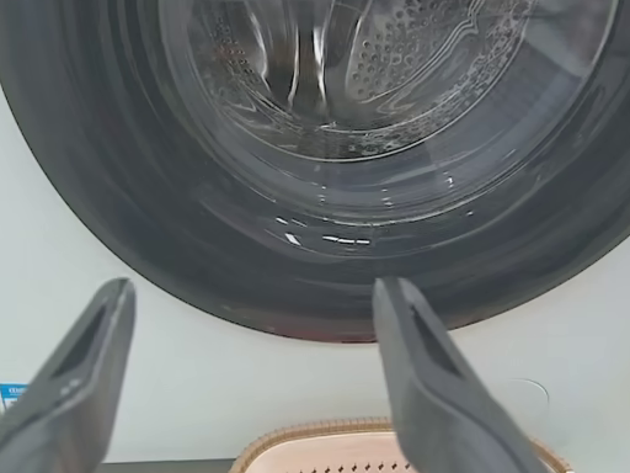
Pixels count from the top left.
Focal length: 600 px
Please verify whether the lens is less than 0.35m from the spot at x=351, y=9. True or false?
false
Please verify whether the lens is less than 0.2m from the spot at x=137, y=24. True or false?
false
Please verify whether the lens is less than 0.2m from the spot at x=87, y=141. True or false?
false
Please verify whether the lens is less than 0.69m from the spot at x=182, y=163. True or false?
true
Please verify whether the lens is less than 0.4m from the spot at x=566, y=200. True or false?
false
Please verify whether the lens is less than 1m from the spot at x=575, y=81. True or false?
true
